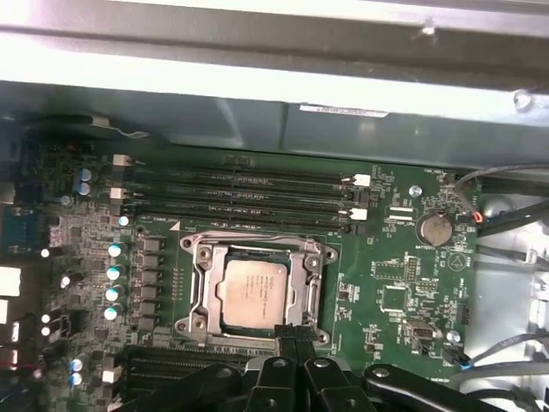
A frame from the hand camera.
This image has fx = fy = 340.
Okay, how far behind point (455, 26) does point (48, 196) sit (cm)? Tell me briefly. It's 15.4 cm farther away.
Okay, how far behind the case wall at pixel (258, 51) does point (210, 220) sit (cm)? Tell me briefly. It's 15.3 cm farther away.
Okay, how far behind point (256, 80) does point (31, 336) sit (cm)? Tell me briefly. It's 14.8 cm farther away.
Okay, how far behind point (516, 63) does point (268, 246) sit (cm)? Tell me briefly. It's 15.3 cm farther away.
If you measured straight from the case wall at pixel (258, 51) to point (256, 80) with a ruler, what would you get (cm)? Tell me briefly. They're about 0.6 cm apart.
